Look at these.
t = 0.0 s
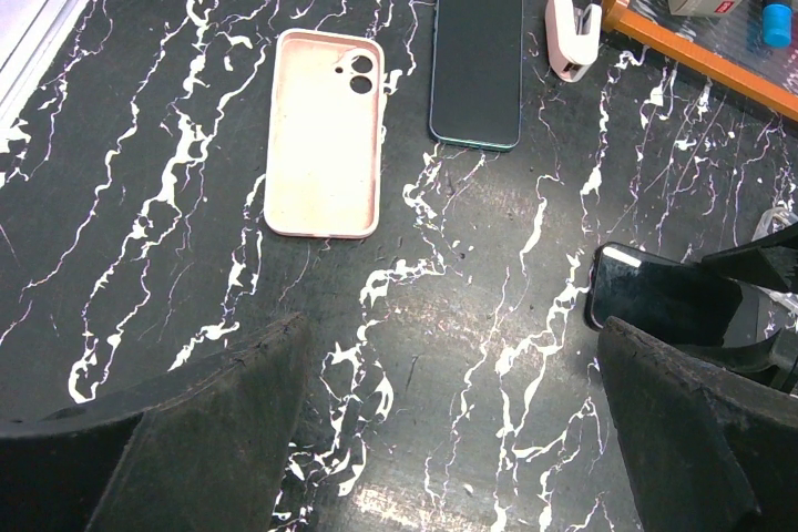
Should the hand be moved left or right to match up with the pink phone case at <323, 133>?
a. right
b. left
b.
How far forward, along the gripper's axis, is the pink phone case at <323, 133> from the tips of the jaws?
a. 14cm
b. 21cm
b.
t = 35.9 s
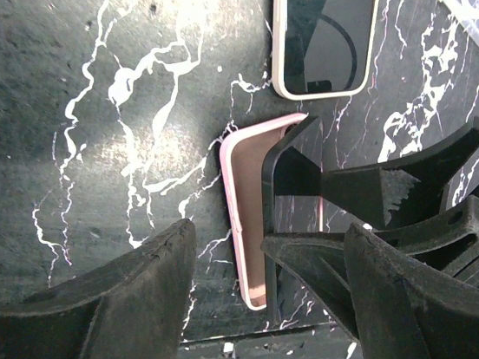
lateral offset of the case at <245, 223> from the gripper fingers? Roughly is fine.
left by 2cm
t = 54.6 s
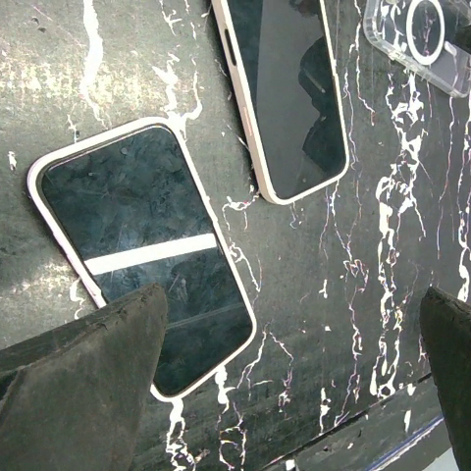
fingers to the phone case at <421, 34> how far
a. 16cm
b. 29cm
b.
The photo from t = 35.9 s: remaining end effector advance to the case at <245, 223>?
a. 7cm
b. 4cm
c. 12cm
a.
